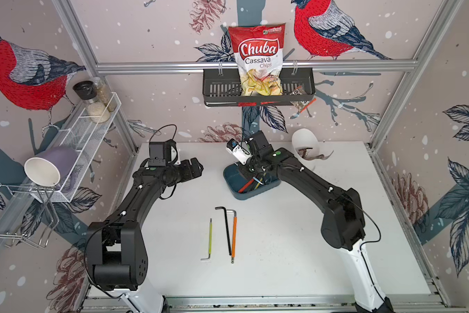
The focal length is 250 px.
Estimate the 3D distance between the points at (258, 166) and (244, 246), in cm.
33.7
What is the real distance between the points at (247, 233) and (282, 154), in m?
0.373
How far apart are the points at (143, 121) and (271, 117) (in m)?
0.601
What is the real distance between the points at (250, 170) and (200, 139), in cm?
49.4
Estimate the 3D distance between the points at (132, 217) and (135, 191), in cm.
9.2
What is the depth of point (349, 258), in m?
0.612
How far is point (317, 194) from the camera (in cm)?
61.4
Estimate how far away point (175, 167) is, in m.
0.802
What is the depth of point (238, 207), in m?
1.015
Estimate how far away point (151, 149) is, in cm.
71.9
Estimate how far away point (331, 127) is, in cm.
122.8
